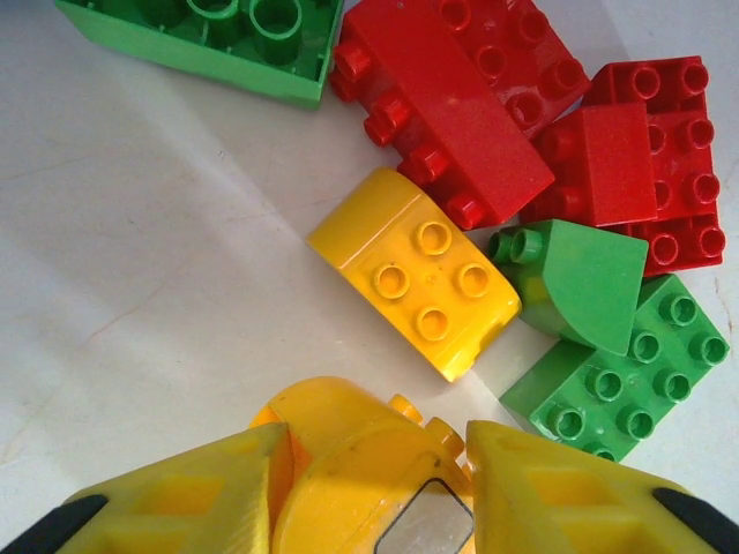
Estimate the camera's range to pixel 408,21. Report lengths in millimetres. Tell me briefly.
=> Its depth is about 108 mm.
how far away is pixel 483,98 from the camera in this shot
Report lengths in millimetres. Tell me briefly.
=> 111 mm, roughly.
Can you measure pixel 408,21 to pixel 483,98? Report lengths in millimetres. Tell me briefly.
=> 26 mm or so.
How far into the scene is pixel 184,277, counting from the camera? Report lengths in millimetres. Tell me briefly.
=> The depth is 131 mm.
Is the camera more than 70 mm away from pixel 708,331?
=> Yes.
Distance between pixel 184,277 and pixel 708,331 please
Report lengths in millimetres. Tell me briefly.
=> The distance is about 157 mm.
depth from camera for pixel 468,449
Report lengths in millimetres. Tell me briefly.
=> Roughly 88 mm.
